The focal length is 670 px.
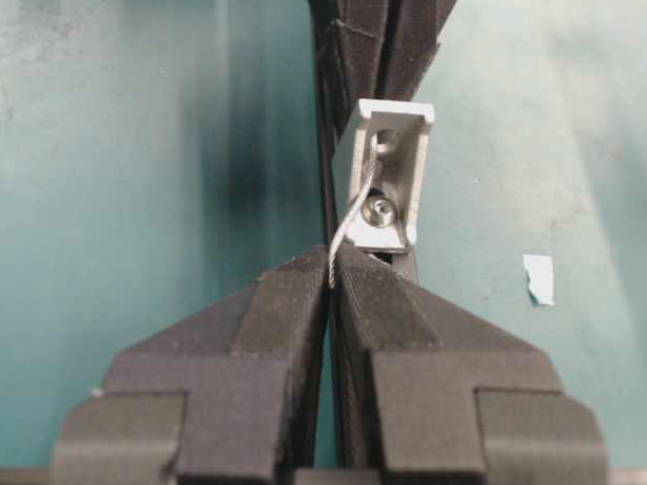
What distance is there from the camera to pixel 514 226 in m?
0.233

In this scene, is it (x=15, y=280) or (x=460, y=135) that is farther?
(x=460, y=135)

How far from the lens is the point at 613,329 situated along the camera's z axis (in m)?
0.104

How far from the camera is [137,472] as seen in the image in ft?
0.201

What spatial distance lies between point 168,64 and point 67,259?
3.10 inches

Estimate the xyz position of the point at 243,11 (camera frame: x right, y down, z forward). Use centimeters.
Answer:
(-3.0, -8.6, 24.8)

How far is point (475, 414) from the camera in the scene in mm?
65

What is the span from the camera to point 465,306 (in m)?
0.142

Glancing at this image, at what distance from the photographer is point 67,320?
115mm

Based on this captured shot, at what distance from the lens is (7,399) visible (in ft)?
0.294

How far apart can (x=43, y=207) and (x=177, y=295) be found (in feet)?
0.215

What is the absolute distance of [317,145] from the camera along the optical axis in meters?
0.226

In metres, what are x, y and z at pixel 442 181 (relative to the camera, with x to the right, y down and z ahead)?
(0.041, -0.021, 0.235)

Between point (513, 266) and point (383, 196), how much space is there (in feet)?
0.233

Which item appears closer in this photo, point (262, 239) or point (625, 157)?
point (262, 239)

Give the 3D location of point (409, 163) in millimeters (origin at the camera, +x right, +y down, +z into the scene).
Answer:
(22, -20, 170)

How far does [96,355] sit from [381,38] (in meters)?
0.100

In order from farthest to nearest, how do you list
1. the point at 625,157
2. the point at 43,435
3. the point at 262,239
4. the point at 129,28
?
the point at 625,157 → the point at 129,28 → the point at 262,239 → the point at 43,435

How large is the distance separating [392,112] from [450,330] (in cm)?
8.6

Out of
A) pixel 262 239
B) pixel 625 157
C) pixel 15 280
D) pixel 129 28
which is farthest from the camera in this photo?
pixel 625 157

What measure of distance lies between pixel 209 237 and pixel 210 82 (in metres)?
0.059

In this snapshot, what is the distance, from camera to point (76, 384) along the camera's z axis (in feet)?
0.353

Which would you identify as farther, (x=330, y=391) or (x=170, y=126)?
(x=170, y=126)
